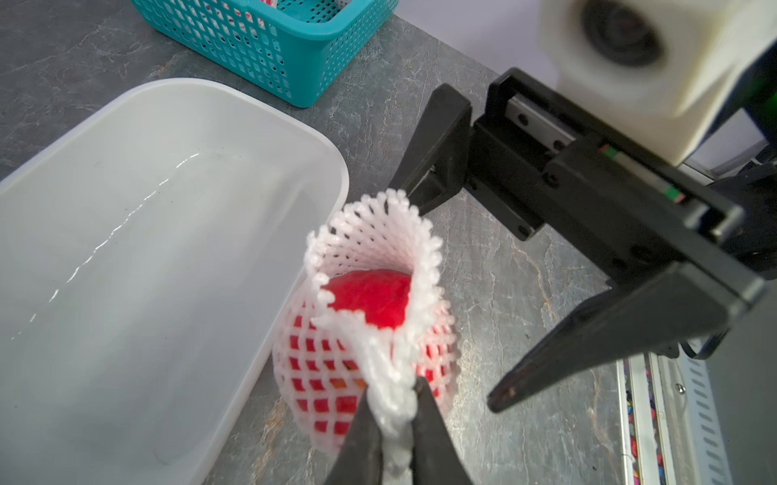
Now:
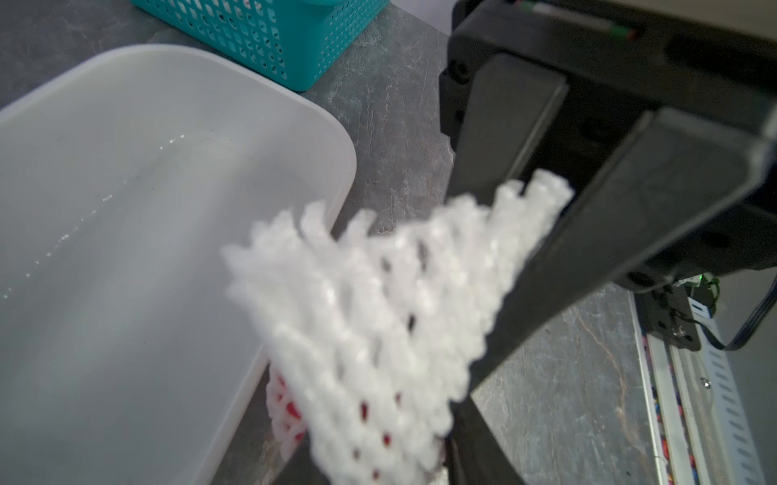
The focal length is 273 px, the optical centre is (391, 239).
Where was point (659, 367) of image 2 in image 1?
[635, 372]
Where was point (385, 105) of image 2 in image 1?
[383, 119]
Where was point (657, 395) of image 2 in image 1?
[631, 398]
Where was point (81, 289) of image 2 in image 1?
[113, 291]
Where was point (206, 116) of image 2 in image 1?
[217, 137]
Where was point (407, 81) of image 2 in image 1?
[406, 94]
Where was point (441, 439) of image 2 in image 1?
moved
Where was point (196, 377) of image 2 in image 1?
[207, 369]
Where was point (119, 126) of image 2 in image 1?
[143, 150]
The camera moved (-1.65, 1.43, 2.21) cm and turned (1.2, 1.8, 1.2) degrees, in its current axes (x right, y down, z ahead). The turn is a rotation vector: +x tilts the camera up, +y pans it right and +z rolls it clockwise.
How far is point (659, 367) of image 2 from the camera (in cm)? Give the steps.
Same point in image 1: (635, 372)
Lens distortion: small, but non-square pixels can throw off triangulation
Depth by eye ≈ 27.2 cm
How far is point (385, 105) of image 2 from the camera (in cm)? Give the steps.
Same point in image 1: (383, 119)
Lens distortion: small, but non-square pixels can throw off triangulation
Depth by eye ≈ 32.2 cm
